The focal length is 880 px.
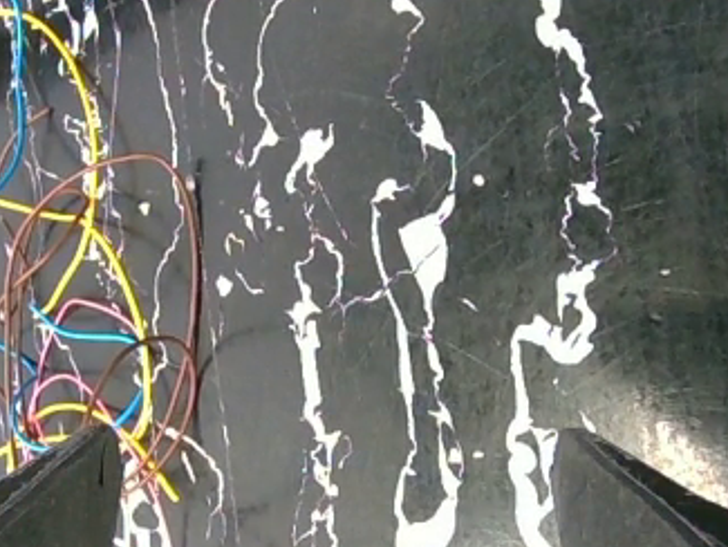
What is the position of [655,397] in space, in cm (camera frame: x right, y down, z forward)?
(6.0, 2.6, 18.2)

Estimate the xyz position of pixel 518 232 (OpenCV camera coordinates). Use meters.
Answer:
(0.035, -0.009, 0.203)

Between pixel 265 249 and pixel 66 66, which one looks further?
pixel 66 66

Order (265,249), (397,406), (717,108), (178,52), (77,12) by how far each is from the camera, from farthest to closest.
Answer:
(77,12)
(178,52)
(265,249)
(397,406)
(717,108)

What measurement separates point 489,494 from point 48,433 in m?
0.217

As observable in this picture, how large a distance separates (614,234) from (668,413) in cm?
3.9

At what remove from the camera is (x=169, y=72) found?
29.0cm

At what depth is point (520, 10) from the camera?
201 millimetres

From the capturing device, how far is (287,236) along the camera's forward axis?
0.834 ft

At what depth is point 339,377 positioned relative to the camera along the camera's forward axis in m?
0.243

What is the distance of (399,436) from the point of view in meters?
0.229

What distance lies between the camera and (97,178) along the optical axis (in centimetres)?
32.0

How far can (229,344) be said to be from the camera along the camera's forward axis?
10.77 inches

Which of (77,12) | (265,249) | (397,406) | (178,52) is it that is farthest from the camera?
(77,12)

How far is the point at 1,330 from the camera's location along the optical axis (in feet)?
1.241

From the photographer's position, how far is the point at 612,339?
0.616ft

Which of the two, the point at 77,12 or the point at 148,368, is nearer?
the point at 148,368

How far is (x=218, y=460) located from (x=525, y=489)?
0.115m

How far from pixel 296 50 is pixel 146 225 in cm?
8.9

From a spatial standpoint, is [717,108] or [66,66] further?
[66,66]

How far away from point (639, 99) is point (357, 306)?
9.1 centimetres

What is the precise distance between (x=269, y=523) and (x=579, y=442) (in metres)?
0.153

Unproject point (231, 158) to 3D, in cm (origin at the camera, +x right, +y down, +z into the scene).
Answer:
(-4.0, -3.5, 27.0)
